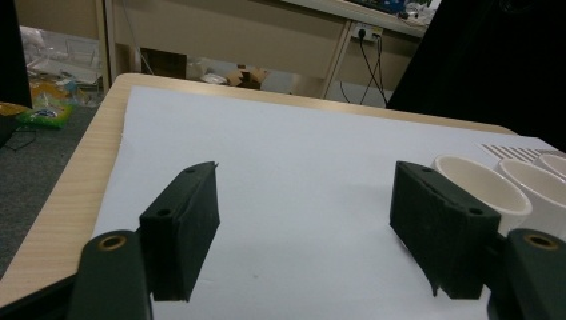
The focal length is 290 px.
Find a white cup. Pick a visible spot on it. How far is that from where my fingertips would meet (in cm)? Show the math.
Where the fingertips would meet: pixel (307, 179), depth ~ 11.4 cm
White cup: pixel (474, 176), depth ~ 22.1 cm
Forward = object depth - fingertip depth = 22.1 - 11.4 = 10.7 cm
Right of the fingertips ~ 13.8 cm
Down from the fingertips ~ 0.5 cm
Total distance = sqrt(forward**2 + right**2 + down**2) = sqrt(10.7**2 + 13.8**2 + 0.5**2) = 17.5 cm
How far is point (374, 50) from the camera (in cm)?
166.8
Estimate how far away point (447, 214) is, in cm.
7.4
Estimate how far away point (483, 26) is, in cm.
117.7
